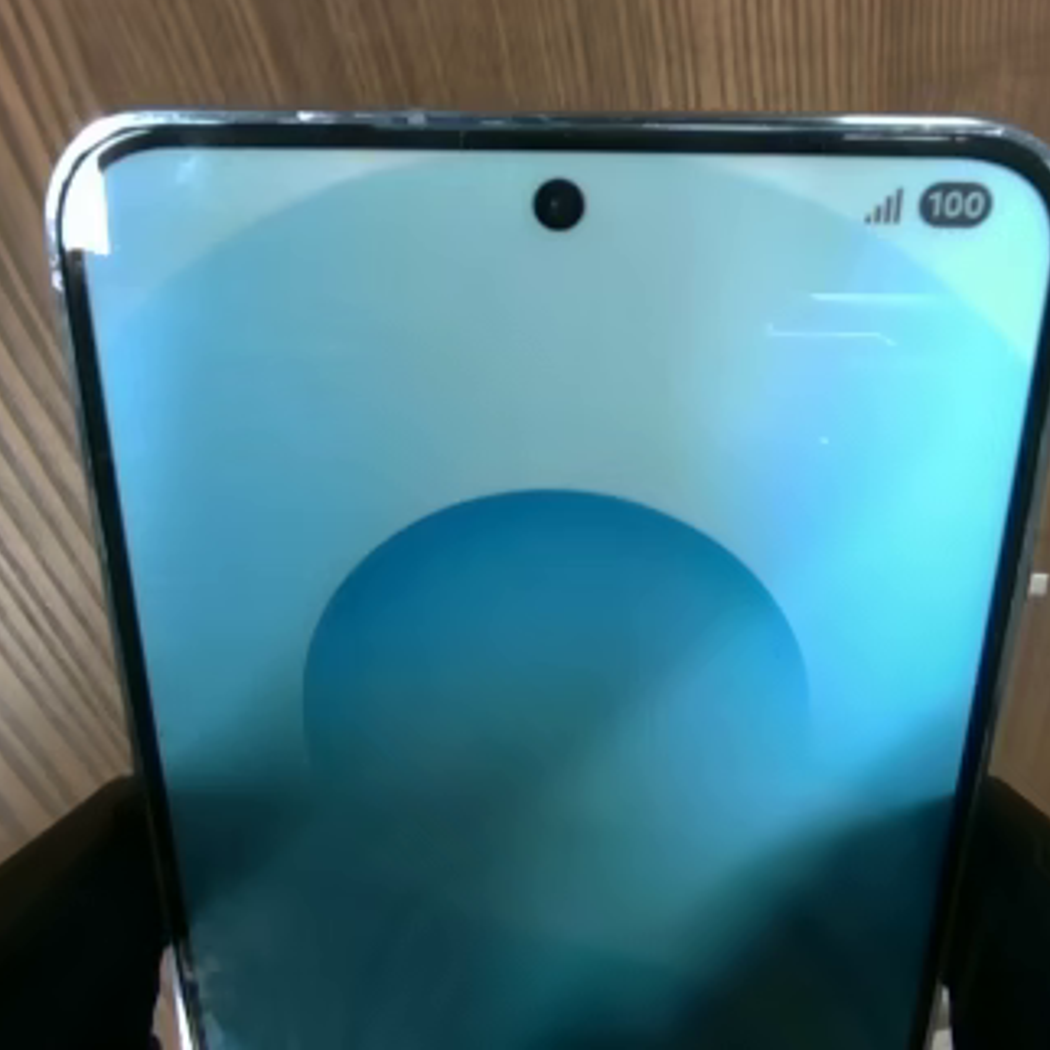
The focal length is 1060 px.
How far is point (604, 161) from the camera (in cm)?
7.1
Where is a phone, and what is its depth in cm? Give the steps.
Position in the image: (562, 464)
Edges: (109, 580), (1022, 580)
Size in the image = 1022 - 109 = 913 px
Actual size ≈ 7.1 cm
Depth = focal length * actual size / size in the image = 1060 * 7.1 / 913 = 8.2 cm
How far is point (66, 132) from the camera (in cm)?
22.8
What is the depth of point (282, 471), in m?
0.080
